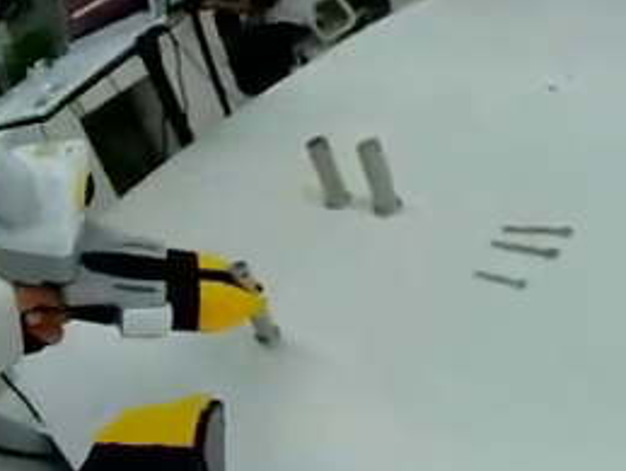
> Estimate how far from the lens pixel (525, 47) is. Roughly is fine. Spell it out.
sixty-five centimetres
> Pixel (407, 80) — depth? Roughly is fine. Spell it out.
sixty-seven centimetres
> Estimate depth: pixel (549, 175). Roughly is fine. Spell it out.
forty centimetres
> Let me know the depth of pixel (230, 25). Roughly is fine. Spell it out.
two hundred fifty-one centimetres
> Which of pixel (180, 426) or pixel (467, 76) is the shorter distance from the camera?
pixel (180, 426)
